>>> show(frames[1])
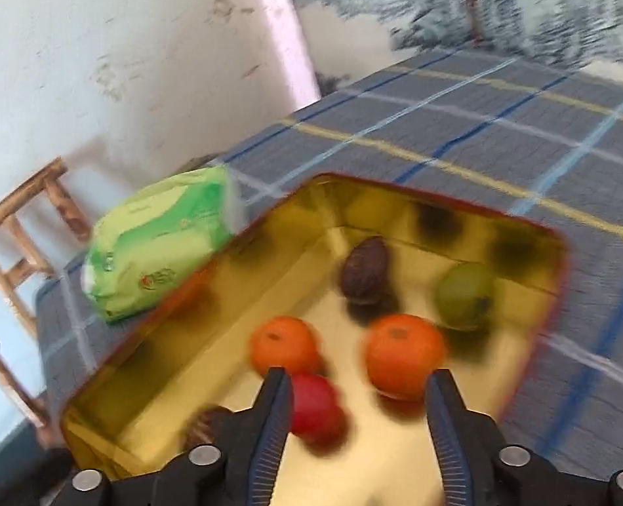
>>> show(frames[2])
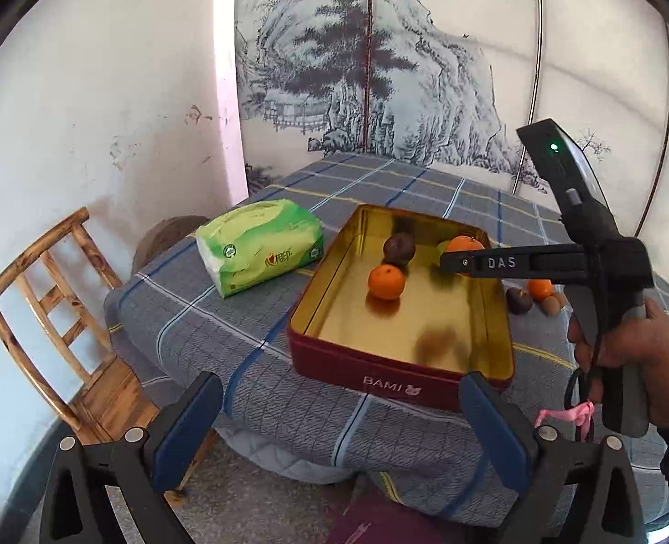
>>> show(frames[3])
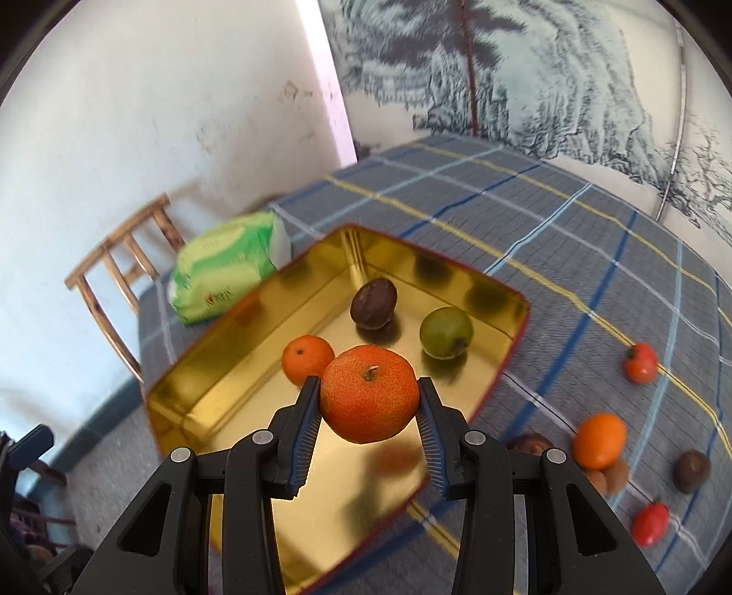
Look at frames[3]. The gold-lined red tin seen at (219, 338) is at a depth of 197mm.
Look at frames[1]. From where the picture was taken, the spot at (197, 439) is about 174mm away.
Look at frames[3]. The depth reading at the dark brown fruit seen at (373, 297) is 209mm.
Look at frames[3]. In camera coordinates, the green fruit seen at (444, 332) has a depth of 177mm.
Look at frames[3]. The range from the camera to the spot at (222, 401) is 203mm.
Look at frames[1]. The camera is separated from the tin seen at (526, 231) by 189mm.
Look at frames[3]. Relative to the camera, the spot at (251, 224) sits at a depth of 262mm.
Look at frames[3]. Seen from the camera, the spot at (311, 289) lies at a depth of 252mm.
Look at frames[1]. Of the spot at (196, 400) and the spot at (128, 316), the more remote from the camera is the spot at (128, 316).
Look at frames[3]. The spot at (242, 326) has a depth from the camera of 210mm.
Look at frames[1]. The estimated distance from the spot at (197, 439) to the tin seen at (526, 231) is 196mm.
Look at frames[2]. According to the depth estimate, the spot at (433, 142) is 750mm from the camera.
